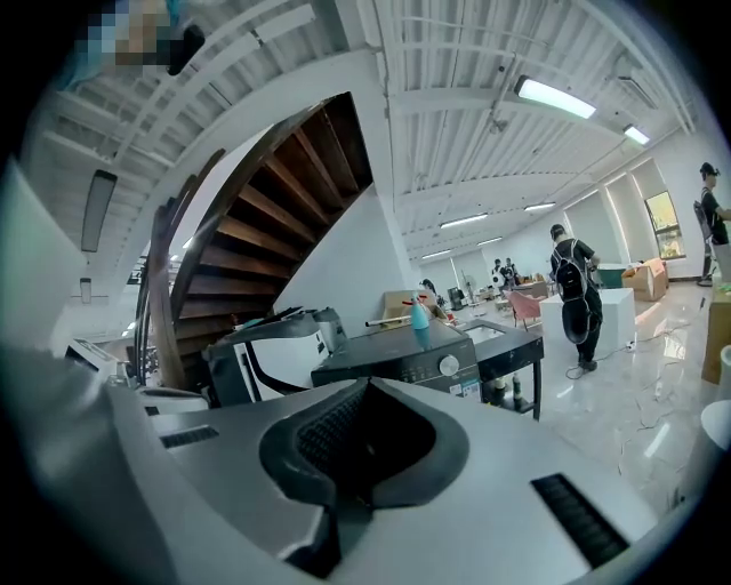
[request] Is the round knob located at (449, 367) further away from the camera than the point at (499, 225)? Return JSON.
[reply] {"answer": false}
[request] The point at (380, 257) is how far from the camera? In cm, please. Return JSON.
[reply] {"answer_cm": 205.4}
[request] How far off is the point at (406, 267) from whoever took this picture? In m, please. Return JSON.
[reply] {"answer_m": 2.342}
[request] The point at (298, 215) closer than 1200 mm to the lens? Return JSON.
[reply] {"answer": false}
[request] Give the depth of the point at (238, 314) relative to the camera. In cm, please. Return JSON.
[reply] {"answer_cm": 166.7}
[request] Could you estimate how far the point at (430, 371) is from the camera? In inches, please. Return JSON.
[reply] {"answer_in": 20.3}
